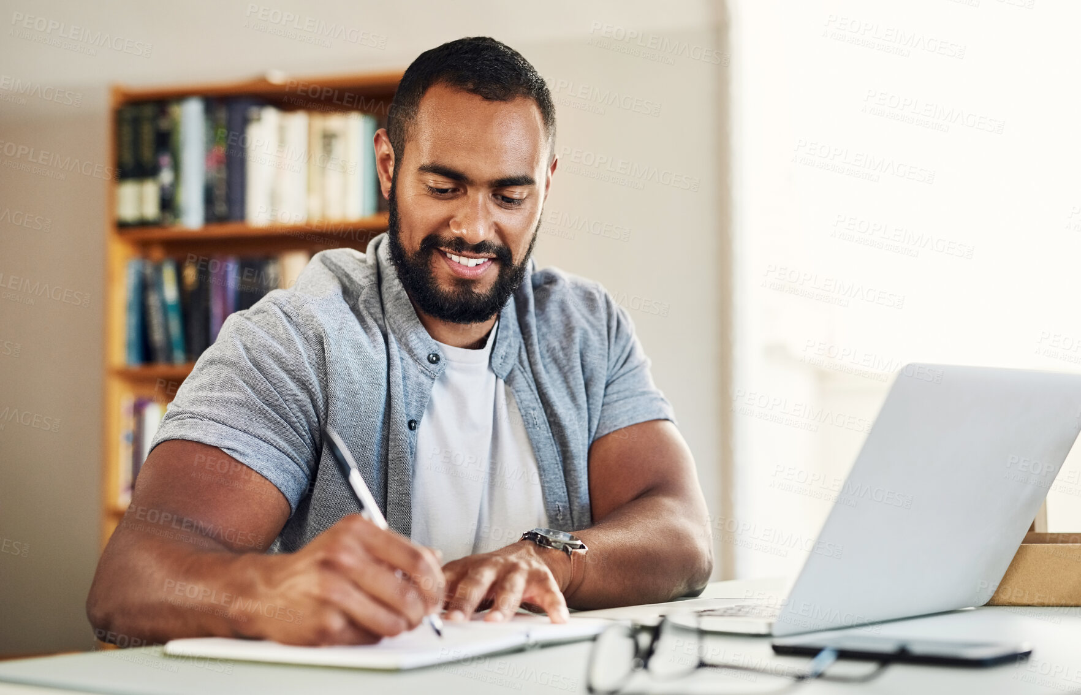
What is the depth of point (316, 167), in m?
2.555
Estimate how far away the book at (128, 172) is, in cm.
257.0
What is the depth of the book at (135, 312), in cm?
257.6
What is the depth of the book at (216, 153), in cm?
254.9
